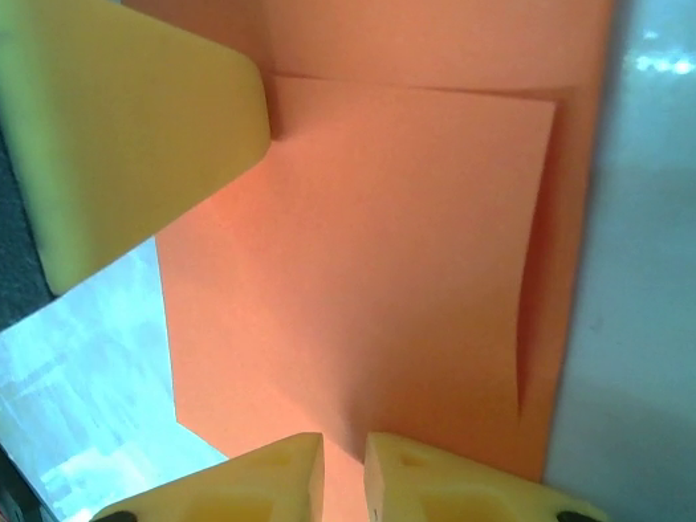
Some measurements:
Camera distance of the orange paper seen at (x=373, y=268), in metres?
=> 0.080 m
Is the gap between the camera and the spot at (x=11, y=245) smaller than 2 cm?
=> no
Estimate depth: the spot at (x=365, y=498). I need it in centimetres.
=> 9.7 cm
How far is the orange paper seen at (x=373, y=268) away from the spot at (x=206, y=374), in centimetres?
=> 6.3 cm
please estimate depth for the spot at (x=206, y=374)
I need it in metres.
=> 0.123 m
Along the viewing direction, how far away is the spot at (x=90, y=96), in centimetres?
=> 4.9 cm
